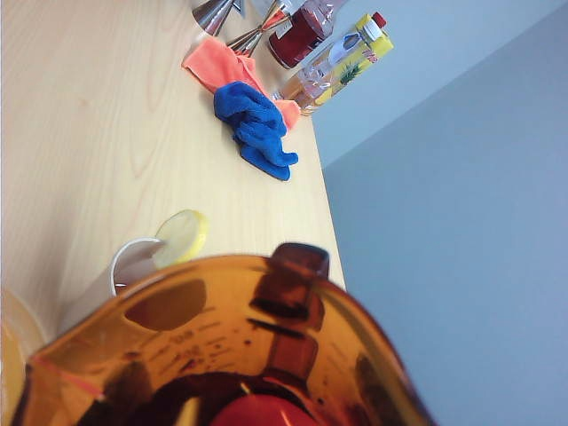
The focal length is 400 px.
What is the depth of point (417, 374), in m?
1.634
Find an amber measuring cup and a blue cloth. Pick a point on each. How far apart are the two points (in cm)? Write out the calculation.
Amber measuring cup: pixel (208, 333), depth ≈ 8.3 cm
Blue cloth: pixel (255, 120), depth ≈ 60.4 cm
Offset in the image plane ≈ 16.6 cm
Depth offset = 60.4 - 8.3 = 52.1 cm
Total distance = sqrt(offset in the image plane^2 + depth offset^2) = sqrt(16.6^2 + 52.1^2) = 54.7 cm
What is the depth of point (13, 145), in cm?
34.5
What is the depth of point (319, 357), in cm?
8.3
